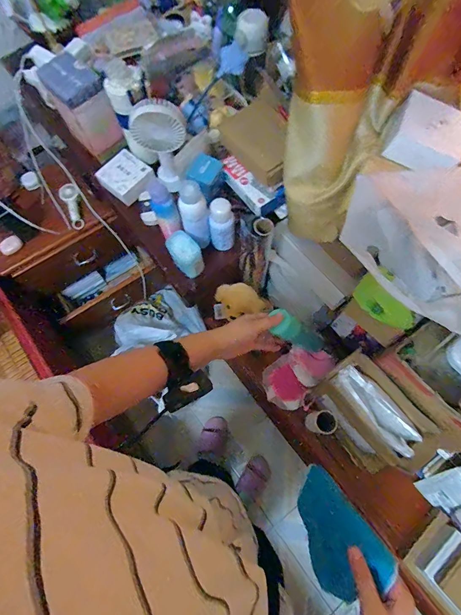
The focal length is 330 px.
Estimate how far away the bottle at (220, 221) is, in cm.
65.5
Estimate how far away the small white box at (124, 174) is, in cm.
75.4
